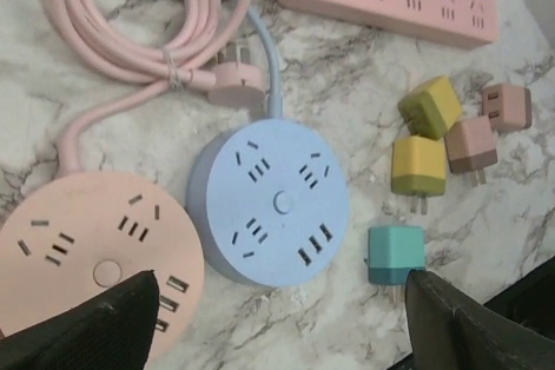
**Which direction word would guide someone correctly about where the round pink power strip is relative to the yellow plug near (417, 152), left or right?**
Left

**If the yellow plug tows the round blue socket hub behind it, which way is the pair heading in the image, left or right?**
Right

**From the camera's angle, does the round pink power strip head right if it's pushed away from the round blue socket hub?**
No

**Viewing this photo on a small screen that starts at the top and scrolls down, which of the yellow plug or the round pink power strip comes into view last?**
The round pink power strip

